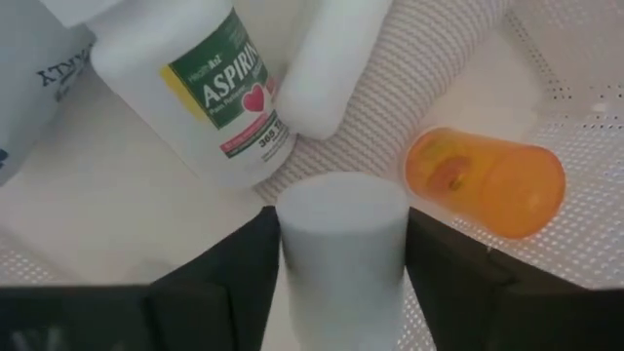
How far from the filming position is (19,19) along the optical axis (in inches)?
4.19

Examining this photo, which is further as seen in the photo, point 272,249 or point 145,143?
point 145,143

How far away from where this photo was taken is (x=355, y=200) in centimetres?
9.9

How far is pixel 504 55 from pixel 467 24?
48 millimetres

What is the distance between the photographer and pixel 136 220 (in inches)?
6.18

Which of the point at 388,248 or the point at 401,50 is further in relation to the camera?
the point at 401,50

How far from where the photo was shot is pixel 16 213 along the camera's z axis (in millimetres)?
151

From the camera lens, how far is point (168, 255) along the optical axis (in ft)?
0.534

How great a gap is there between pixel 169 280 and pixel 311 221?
0.042m

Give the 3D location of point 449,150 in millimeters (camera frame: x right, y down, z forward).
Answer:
(68, -12, 155)

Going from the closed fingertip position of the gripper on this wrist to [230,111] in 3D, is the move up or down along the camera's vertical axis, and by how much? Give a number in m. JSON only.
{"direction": "up", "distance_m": 0.040}

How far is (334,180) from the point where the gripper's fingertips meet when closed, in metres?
0.017

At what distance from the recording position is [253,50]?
11.2 cm

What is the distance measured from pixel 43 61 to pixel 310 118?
10.1cm

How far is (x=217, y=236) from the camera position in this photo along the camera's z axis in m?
0.165

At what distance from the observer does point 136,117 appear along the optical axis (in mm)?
148

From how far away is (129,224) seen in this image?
0.157 metres

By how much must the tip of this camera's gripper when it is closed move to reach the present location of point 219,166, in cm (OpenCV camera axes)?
(-4.5, -2.2, 1.0)

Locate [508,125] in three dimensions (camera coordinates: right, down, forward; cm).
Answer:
(11.1, -2.8, 17.8)

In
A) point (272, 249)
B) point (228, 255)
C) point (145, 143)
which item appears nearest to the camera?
point (228, 255)

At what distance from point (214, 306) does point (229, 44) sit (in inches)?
3.16

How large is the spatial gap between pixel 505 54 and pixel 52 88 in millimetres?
217

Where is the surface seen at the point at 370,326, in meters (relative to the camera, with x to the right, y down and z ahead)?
(0.018, 0.047, 0.099)

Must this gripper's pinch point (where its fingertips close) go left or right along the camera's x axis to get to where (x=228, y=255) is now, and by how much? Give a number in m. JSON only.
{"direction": "left", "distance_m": 0.029}

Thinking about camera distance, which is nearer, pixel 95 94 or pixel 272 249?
pixel 272 249

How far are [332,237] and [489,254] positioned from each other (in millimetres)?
38

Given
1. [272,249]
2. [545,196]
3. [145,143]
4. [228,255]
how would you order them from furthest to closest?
[145,143], [545,196], [272,249], [228,255]
